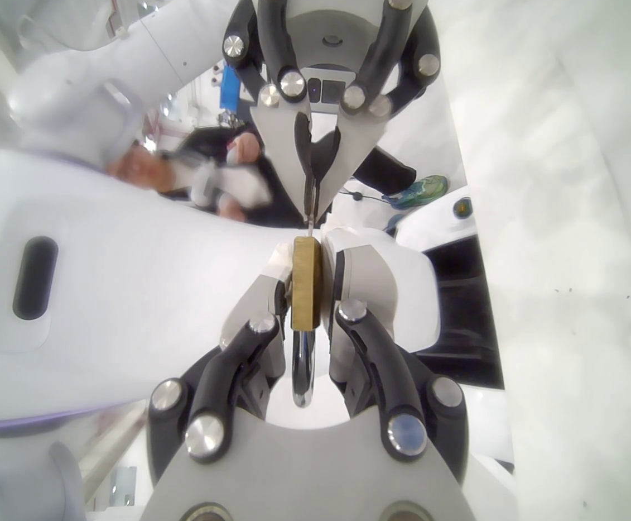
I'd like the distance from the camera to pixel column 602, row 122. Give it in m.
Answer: That's 0.175 m.
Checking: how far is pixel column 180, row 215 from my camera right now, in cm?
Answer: Its depth is about 30.3 cm.
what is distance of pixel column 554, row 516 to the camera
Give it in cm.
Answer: Roughly 18.2 cm.
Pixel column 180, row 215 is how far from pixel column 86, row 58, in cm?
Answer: Just about 24.0 cm.
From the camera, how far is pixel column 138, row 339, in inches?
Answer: About 9.9 in.
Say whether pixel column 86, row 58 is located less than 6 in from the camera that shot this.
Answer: Nope
